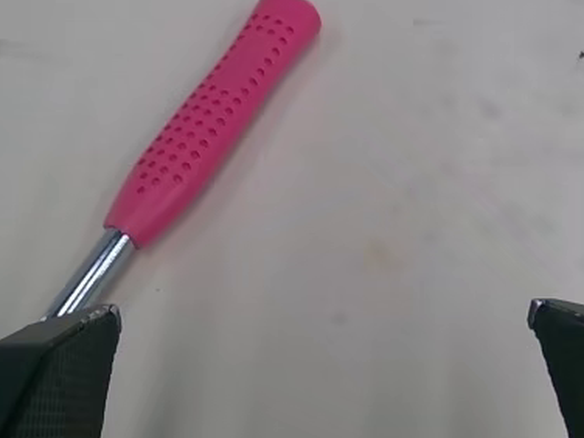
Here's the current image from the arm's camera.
point column 544, row 177 depth from viewpoint - 18.4cm
true distance point column 544, row 177 to the hammer at column 208, row 123 - 10.1cm
distance camera to point column 550, row 185 - 18.2cm
point column 396, row 104 depth - 19.8cm
point column 486, row 154 distance to camera - 18.8cm
viewer distance to the hammer at column 208, row 123 - 18.6cm
dist point column 224, row 257 to point column 371, row 191 - 4.8cm
